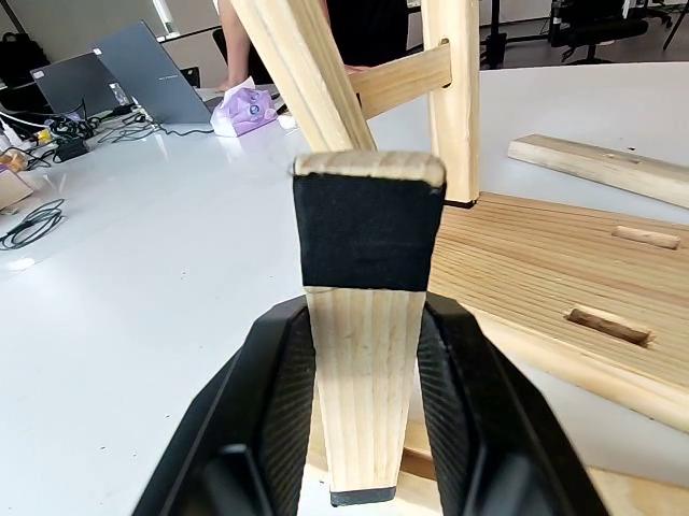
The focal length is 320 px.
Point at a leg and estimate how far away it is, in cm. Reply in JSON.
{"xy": [450, 20], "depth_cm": 22.2}
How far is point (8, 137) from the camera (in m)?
1.074
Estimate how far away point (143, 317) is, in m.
0.288
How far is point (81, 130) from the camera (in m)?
1.041
